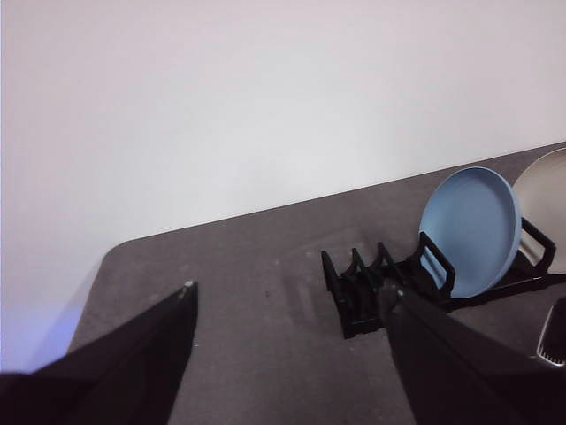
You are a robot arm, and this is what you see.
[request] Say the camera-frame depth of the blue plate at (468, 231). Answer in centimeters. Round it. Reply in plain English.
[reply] The depth of the blue plate at (468, 231) is 63 centimeters.
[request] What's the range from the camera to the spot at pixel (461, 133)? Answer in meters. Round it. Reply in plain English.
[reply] From where the picture was taken, the spot at pixel (461, 133) is about 0.92 meters away.
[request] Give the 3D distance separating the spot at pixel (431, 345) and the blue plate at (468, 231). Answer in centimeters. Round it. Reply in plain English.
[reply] Going straight from the spot at pixel (431, 345) to the blue plate at (468, 231) covers 59 centimeters.
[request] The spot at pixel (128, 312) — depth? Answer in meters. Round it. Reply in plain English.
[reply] The spot at pixel (128, 312) lies at roughly 0.73 meters from the camera.
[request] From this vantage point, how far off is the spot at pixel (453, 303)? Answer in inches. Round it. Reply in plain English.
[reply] Along the camera's viewing axis, the spot at pixel (453, 303) is 24 inches out.
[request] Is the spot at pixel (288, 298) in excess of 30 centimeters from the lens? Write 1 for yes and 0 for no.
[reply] 1
